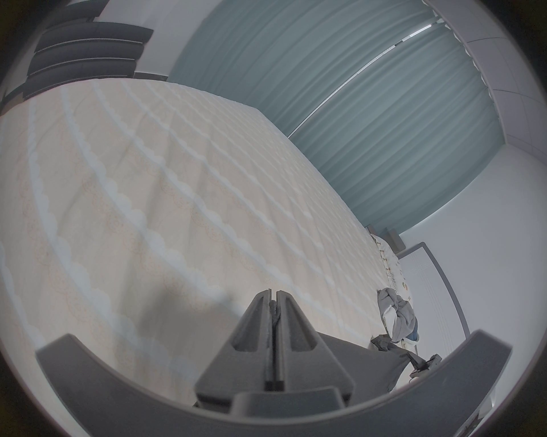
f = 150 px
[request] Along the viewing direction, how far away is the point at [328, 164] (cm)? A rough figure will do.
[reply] Around 134 cm
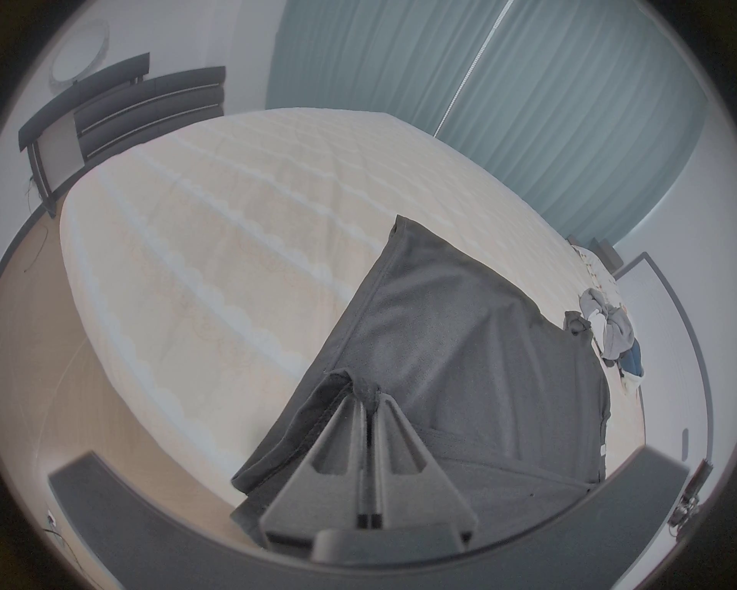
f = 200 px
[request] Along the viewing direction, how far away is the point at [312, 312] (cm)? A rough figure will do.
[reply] Around 15 cm
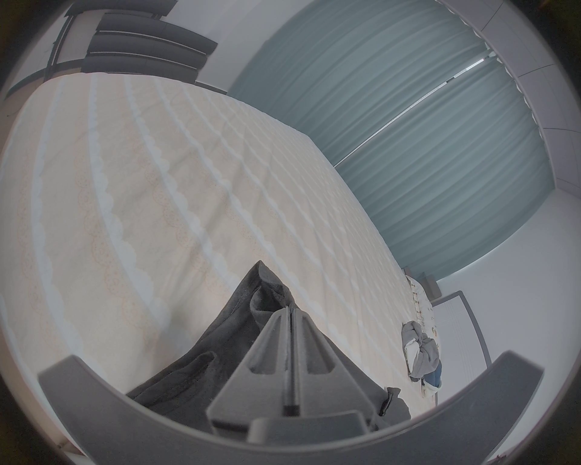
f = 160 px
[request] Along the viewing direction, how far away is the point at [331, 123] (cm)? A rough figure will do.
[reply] Around 129 cm
